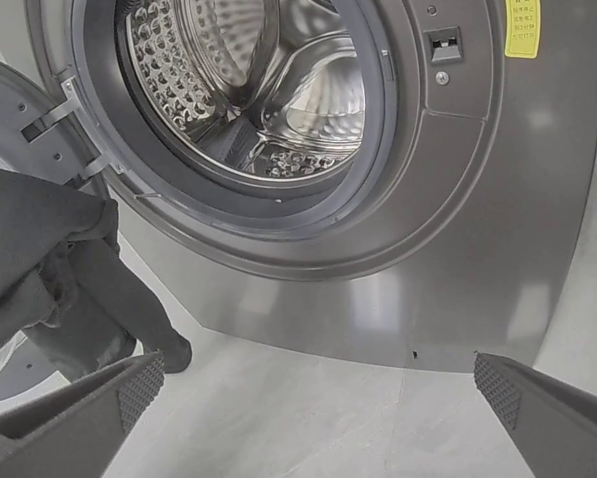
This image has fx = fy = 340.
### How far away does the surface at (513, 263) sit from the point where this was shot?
27.0 cm, roughly.

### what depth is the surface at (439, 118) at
The depth is 20.5 cm.

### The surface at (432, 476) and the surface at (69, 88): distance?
Roughly 65.7 cm in a straight line.

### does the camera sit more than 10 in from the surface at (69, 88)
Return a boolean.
True

